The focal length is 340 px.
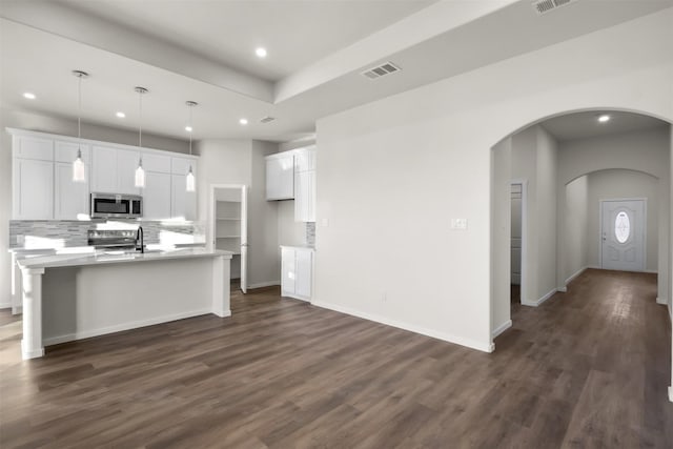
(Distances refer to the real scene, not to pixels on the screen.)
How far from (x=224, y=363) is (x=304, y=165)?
3.90 m

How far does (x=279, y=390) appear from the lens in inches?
107

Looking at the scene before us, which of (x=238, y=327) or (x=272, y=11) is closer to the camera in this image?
(x=272, y=11)

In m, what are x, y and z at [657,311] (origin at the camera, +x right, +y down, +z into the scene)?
(4.84, 1.31, 5.09)

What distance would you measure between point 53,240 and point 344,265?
4733 mm

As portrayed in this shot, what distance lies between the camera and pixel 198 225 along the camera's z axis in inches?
272

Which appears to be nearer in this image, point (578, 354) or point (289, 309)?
point (578, 354)

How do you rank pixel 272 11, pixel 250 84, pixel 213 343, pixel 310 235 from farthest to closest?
pixel 310 235 > pixel 250 84 > pixel 213 343 > pixel 272 11

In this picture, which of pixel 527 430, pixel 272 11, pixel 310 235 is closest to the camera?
pixel 527 430

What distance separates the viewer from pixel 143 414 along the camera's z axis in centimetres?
237

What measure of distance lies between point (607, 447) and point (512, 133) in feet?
8.66

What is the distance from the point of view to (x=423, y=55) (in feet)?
10.9

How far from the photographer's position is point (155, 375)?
116 inches

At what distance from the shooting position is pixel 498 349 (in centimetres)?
360

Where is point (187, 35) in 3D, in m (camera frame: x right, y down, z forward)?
(-1.53, -1.94, 3.46)

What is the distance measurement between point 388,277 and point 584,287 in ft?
17.0

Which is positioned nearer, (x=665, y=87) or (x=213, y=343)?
(x=665, y=87)

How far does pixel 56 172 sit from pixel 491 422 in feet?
21.6

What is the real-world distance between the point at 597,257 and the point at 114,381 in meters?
11.7

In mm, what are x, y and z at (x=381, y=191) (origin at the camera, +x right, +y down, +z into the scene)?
(604, -440, 4562)

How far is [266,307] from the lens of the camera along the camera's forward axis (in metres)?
5.33

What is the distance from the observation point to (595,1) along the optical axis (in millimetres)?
2512

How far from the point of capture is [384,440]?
212 cm
